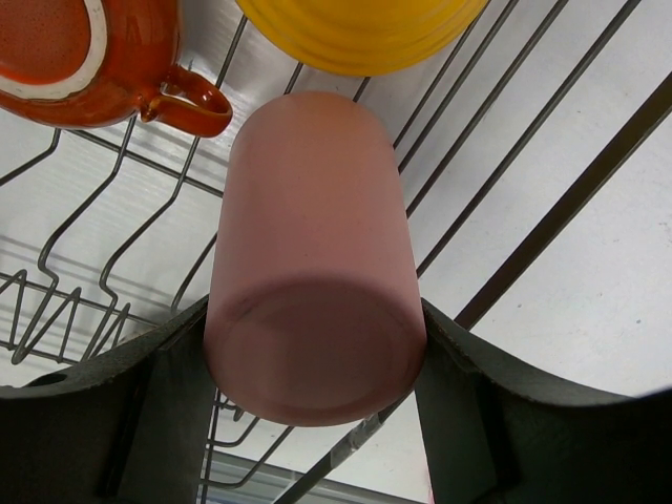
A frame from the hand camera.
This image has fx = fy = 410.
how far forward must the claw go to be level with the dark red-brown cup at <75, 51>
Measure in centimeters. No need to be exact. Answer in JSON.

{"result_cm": 5}

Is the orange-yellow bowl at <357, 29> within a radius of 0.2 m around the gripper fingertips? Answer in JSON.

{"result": true}

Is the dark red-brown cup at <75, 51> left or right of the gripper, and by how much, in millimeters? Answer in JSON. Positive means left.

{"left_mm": 75}

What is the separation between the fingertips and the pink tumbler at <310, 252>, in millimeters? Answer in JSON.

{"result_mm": 53}

